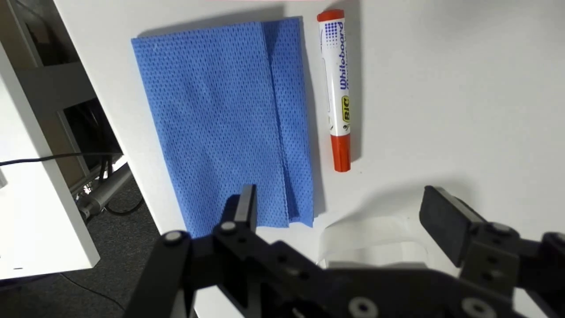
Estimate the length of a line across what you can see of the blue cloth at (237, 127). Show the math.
Physical size ≈ 13.1 cm
Endpoints: (158, 136), (305, 121)
Apparent size = √((305 − 158)² + (136 − 121)²) = 148 px
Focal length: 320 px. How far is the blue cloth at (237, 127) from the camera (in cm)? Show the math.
Distance from the camera = focal length × physical size ÷ apparent size = 320 × 13.1 ÷ 148 = 28.3 cm
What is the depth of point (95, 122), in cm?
88.7
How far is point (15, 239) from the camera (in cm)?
54.1
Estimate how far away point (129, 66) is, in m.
0.27
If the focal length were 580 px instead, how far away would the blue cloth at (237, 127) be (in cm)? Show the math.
Distance from the camera = focal length × physical size ÷ apparent size = 580 × 13.1 ÷ 148 = 51.3 cm
